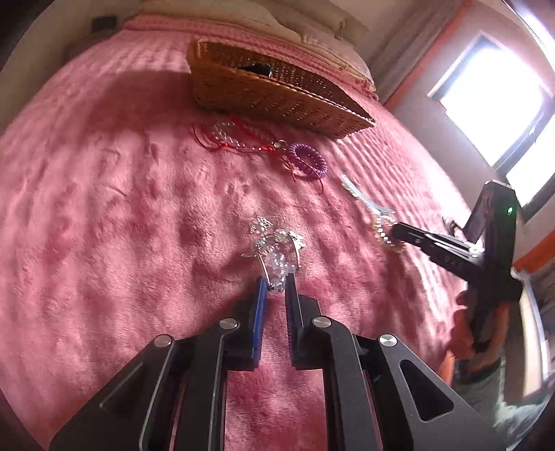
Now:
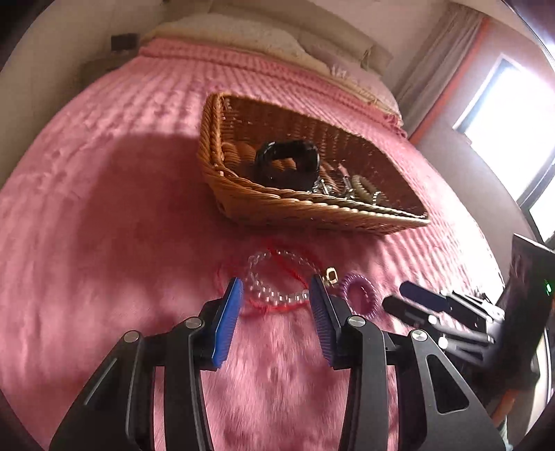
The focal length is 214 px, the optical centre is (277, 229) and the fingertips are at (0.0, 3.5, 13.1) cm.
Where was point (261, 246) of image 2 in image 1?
[229, 120]
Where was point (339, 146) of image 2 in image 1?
[296, 79]
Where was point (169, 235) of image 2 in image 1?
[160, 110]
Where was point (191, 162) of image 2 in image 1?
[177, 81]
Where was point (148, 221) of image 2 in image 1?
[145, 106]
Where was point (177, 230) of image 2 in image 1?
[166, 109]
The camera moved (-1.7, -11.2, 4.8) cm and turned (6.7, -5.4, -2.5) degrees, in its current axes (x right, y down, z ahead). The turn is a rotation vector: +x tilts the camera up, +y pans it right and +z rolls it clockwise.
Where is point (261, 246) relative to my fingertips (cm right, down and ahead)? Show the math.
Match in image 1: (229, 120)
Lens distortion: too large to triangulate
Depth ~ 18.0 cm
Right of the camera = (x - centre x) * depth / focal length = (261 - 277) * 18.0 / 214 = -1.3 cm
Down from the camera = (y - centre y) * depth / focal length = (246 - 229) * 18.0 / 214 = 1.4 cm
From the fingertips = (right, down, depth) - fingertips = (-1.3, 1.4, 18.0) - (0.0, 3.5, 13.1) = (-1.3, -2.1, 4.9) cm
Would the fingertips close on that exact spot? no
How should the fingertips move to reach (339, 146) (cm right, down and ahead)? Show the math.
Match in image 1: (296, 79)
Lens distortion: too large to triangulate
Depth ~ 31.4 cm
Right of the camera ~ 10.0 cm
Down from the camera ~ -13.3 cm
From the fingertips = (right, down, depth) - fingertips = (10.0, -13.3, 31.4) - (0.0, 3.5, 13.1) = (10.0, -16.8, 18.3) cm
Would the fingertips close on that exact spot? no
